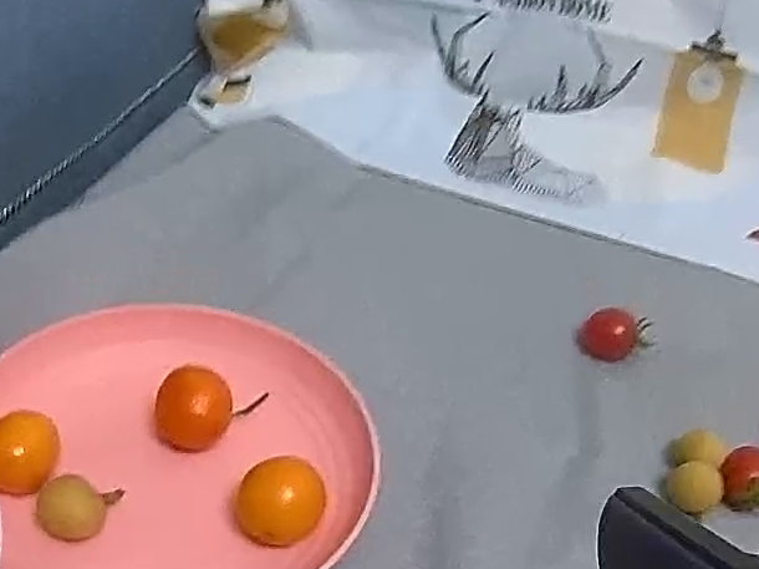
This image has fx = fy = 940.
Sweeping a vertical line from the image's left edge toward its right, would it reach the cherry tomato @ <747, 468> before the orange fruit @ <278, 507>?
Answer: no
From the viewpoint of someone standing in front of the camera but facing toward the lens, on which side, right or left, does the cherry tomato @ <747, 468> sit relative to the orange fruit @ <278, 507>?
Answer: left
